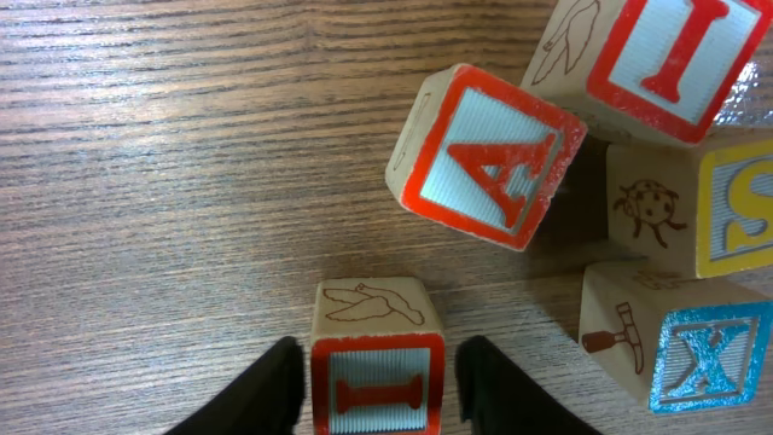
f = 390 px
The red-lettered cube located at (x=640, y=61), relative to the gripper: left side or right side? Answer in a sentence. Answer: With the gripper as reference, the red-lettered cube located at (x=640, y=61) sits to the right.
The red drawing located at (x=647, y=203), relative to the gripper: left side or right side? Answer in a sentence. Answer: With the gripper as reference, the red drawing located at (x=647, y=203) sits to the right.
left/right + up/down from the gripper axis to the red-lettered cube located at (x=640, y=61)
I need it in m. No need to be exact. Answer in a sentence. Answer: To line the gripper up with the red-lettered cube located at (x=640, y=61) in its own frame, it should move 0.05 m to the right and 0.07 m up.
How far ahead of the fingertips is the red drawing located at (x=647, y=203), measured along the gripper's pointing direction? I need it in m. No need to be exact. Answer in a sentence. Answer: Measured along the approach axis, the fingertips are short of the red drawing located at (x=647, y=203) by 0.02 m.
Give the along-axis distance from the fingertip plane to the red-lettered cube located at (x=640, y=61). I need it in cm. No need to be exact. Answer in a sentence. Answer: The approach-axis offset between the TCP and the red-lettered cube located at (x=640, y=61) is 1 cm.
